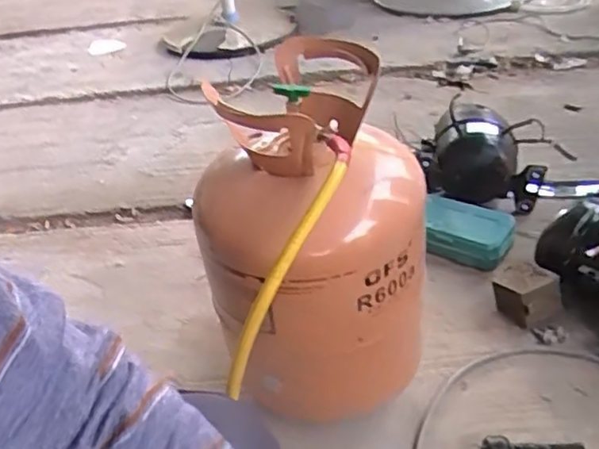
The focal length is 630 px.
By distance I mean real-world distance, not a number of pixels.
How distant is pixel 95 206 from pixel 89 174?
0.474 ft

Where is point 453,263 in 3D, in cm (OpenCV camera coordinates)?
(23.6, 6.0, 97.0)

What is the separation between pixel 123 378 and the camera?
29.9 cm

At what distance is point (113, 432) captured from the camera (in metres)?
0.284

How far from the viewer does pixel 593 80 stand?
1471 mm

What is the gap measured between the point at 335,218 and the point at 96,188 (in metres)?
0.839

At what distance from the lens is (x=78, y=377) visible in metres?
0.279

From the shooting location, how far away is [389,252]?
58.3 centimetres

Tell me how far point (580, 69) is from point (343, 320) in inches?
48.41

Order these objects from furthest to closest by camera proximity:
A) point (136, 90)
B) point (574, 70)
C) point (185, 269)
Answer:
1. point (136, 90)
2. point (574, 70)
3. point (185, 269)

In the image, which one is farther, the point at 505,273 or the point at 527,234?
the point at 527,234

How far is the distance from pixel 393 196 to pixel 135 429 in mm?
403

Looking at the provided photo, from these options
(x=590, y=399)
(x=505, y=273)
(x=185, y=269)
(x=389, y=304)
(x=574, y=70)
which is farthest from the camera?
(x=574, y=70)

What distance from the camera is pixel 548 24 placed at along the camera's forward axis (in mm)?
1831

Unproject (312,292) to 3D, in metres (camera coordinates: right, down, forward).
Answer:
(0.011, 0.061, 0.566)

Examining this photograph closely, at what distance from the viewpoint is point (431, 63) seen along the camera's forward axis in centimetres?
163.2

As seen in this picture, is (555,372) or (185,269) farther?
(185,269)

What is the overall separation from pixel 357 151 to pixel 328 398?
282mm

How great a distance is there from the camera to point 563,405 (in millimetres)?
743

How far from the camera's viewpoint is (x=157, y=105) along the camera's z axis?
5.292 feet

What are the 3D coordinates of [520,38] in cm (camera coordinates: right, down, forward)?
(57.8, -48.7, 165.6)

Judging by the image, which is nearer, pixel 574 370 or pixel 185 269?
pixel 574 370

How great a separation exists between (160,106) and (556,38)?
1.048 metres
